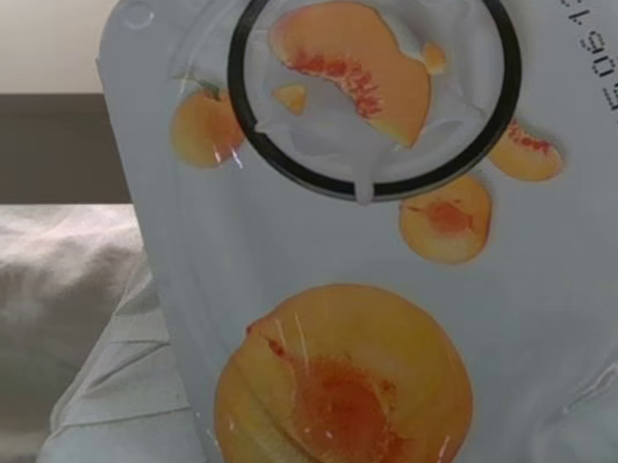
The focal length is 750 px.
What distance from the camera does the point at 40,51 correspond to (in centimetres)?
46.4

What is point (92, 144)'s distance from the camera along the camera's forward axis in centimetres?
46.7

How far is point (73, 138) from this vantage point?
0.464 meters

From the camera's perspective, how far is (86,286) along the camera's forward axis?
767mm

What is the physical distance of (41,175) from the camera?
49.1 centimetres

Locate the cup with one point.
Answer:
(445, 203)

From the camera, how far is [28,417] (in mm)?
838
